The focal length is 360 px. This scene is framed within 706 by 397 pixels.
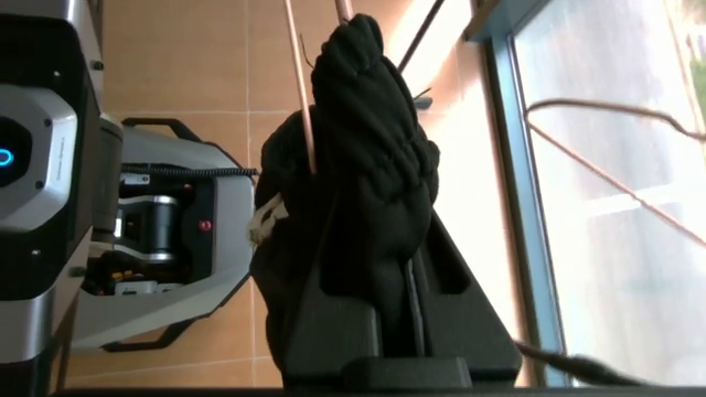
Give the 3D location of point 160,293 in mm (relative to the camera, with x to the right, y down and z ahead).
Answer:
(-467, 232, 867)

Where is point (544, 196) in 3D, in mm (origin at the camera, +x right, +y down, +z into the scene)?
(747, -10, 1369)

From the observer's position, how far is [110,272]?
3.073 ft

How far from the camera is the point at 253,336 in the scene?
3.843ft

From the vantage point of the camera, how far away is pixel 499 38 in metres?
1.405

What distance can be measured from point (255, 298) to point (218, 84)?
743mm

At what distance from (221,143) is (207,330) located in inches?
24.22

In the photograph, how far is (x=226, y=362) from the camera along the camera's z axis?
1147 mm

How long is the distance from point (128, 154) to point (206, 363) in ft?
2.270

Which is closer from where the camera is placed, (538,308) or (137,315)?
(137,315)

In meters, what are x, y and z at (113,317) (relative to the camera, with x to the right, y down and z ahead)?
(-0.574, 0.284, 0.849)

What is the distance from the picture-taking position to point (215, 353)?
1.147m

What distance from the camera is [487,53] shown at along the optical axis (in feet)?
4.690

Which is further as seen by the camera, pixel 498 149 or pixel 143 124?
pixel 498 149

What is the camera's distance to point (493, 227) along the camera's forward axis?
52.38 inches

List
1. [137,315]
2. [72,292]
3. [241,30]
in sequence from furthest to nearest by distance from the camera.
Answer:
1. [241,30]
2. [137,315]
3. [72,292]

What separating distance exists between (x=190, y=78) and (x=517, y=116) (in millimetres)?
1218

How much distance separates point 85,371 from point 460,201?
1.364 m

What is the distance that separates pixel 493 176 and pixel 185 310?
112.9cm

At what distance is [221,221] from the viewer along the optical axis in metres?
0.917

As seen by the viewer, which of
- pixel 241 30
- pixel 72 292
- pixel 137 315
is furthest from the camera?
pixel 241 30

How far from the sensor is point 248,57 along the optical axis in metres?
1.260

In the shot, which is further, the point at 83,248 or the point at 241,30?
the point at 241,30
